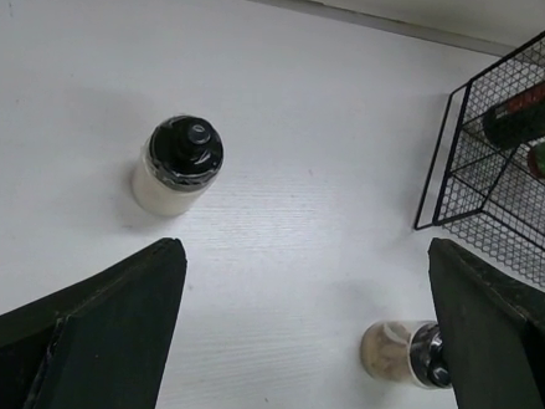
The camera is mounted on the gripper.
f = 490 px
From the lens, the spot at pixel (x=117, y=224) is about 46.1 centimeters away.
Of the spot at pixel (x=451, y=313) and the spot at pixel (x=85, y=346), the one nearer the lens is the spot at pixel (x=85, y=346).
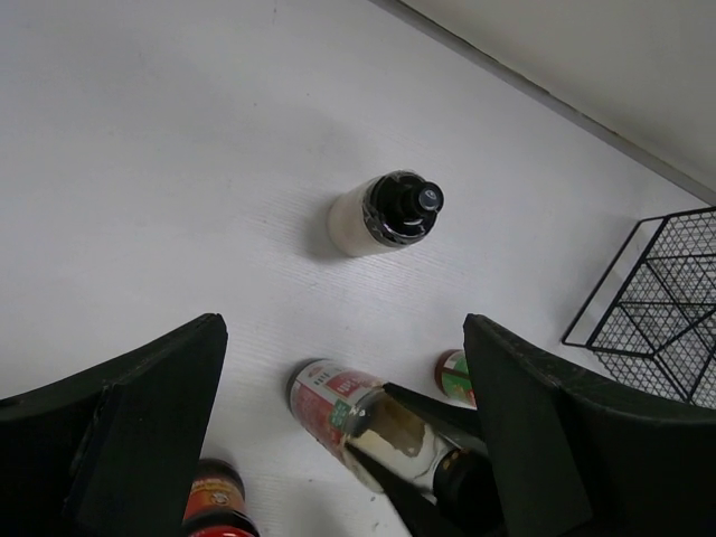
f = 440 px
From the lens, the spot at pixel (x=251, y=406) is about 39.4 centimeters away.
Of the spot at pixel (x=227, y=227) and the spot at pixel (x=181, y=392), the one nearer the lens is the spot at pixel (x=181, y=392).
